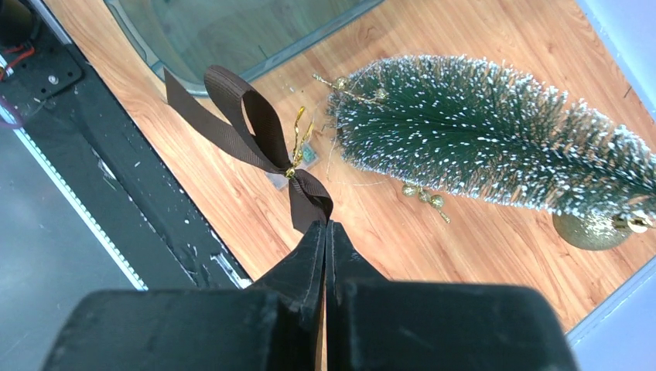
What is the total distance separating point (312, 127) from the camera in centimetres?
49.4

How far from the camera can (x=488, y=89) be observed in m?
0.187

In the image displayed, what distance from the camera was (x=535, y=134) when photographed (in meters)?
0.167

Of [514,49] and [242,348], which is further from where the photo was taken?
[514,49]

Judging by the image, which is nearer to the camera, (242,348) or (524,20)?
(242,348)

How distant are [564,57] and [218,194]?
0.611 metres

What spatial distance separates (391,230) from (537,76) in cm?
36.0

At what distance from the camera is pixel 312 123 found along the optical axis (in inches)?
19.66

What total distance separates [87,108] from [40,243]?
0.636 ft

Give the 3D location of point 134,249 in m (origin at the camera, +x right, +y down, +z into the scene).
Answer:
(-0.263, 0.091, 0.457)

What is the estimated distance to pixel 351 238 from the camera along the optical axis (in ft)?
1.649

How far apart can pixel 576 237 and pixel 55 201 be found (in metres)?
0.575

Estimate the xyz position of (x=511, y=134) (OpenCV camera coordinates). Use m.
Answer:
(0.099, -0.026, 0.175)

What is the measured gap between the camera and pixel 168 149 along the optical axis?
18.59 inches

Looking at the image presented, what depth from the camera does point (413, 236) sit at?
51.5cm

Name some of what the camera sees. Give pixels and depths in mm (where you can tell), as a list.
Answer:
- tree (480, 142): 185 mm
- gold bead sprig (425, 195): 527 mm
- gold ball (591, 230): 186 mm
- brown ribbon bow (251, 124)

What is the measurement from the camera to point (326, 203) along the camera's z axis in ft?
0.454

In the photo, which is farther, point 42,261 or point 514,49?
point 514,49
